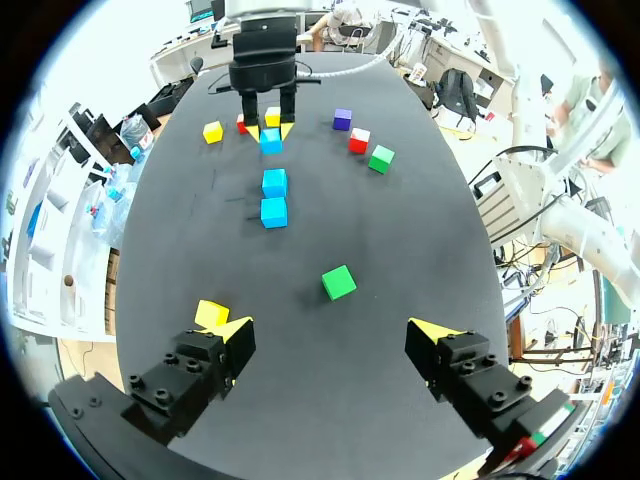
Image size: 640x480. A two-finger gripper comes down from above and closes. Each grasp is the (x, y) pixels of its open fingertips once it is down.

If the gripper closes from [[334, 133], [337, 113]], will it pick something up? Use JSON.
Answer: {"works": true}

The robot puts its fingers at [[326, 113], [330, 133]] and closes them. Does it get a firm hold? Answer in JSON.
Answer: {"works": false, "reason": "slips"}

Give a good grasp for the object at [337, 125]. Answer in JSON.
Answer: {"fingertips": [[329, 121], [355, 124]]}

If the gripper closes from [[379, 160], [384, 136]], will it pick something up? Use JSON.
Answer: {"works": false, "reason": "finger_hits_object"}

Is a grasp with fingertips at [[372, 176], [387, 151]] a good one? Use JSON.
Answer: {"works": true}

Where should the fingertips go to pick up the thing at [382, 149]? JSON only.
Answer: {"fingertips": [[366, 156], [394, 170]]}

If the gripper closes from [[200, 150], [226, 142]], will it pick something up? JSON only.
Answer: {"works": false, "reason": "misses"}

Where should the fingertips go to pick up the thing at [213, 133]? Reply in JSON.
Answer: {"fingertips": [[203, 139], [228, 131]]}

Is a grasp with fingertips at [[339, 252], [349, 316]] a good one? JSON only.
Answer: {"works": true}

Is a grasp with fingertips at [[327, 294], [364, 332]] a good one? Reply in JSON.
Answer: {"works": false, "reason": "finger_hits_object"}

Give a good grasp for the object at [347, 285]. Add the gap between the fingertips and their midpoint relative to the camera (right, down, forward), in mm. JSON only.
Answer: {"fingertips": [[318, 294], [355, 275]], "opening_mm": 52, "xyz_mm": [10, 49, 252]}

